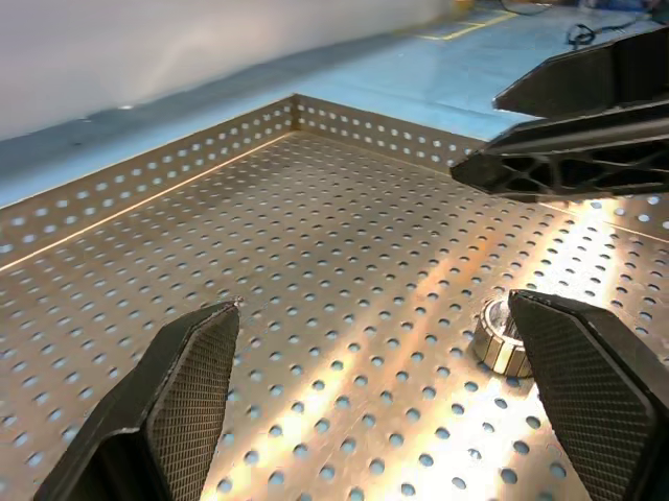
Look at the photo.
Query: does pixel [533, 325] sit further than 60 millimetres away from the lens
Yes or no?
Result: yes
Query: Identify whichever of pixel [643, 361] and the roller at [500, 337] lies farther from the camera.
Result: the roller at [500, 337]
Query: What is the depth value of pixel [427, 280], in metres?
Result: 0.268 metres
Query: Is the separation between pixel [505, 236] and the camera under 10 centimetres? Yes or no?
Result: no
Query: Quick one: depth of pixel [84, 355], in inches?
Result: 8.8 inches
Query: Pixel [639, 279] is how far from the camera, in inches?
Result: 10.6 inches
